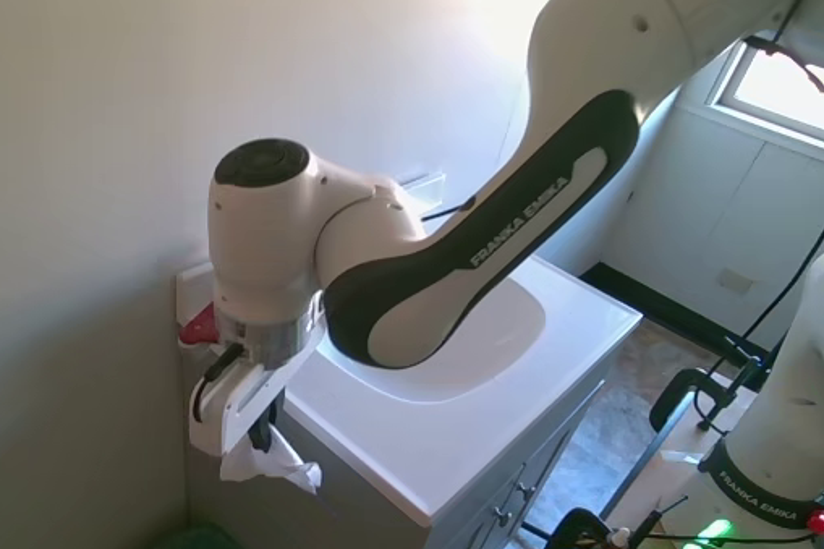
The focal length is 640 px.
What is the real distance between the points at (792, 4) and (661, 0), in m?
0.107
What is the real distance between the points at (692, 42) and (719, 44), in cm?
2.4
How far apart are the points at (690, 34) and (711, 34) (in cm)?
1.5
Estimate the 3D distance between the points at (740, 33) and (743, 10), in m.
0.020
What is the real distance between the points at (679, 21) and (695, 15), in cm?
1.0
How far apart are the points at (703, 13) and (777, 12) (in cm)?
7.7
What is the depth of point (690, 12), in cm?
40.6
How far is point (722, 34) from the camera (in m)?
0.420
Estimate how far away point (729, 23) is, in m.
0.414
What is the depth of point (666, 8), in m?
0.409
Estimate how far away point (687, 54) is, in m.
0.430
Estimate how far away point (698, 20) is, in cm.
40.9
